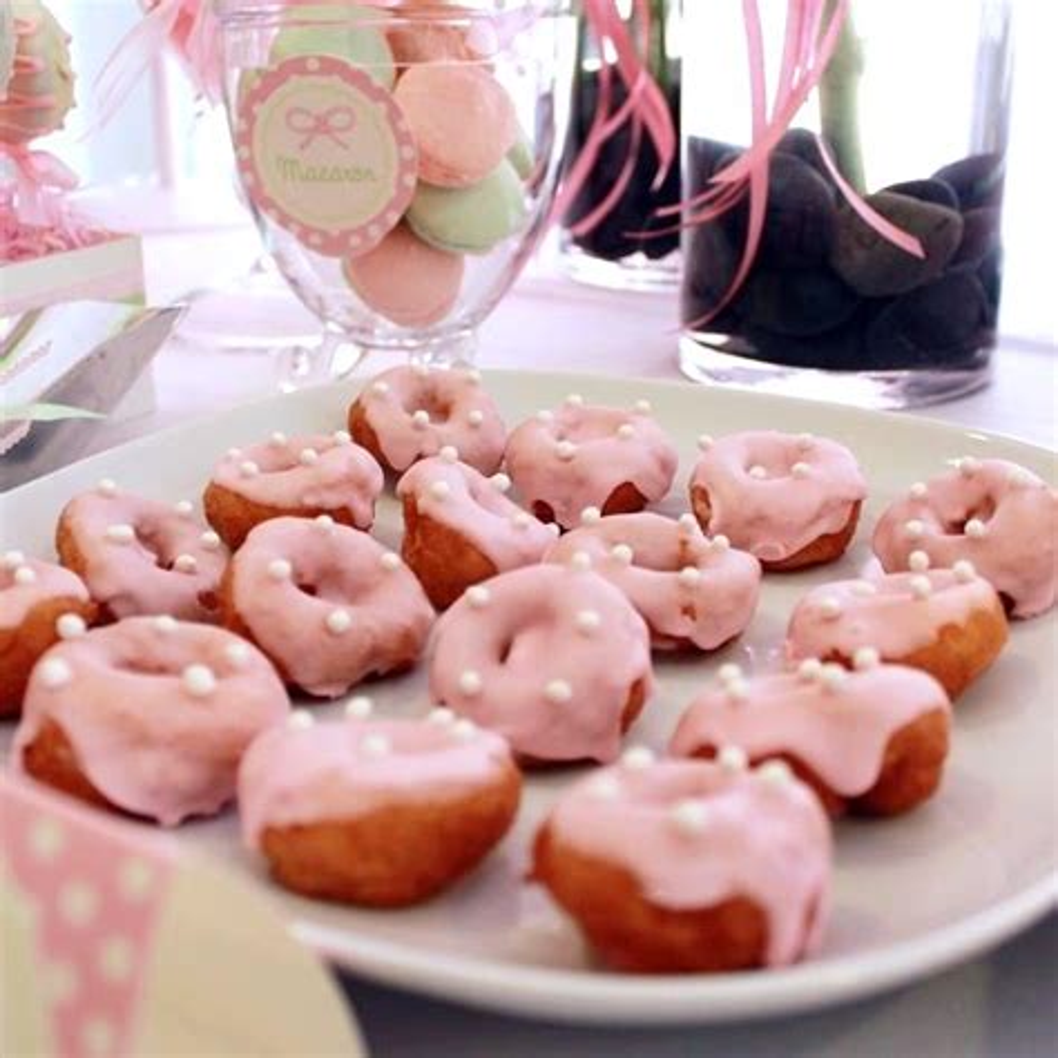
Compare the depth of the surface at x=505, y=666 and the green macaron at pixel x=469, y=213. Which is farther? the green macaron at pixel x=469, y=213
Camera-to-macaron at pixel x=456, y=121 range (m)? 0.861m
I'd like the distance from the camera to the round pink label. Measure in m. 0.862m
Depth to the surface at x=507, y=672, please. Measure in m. 0.648m
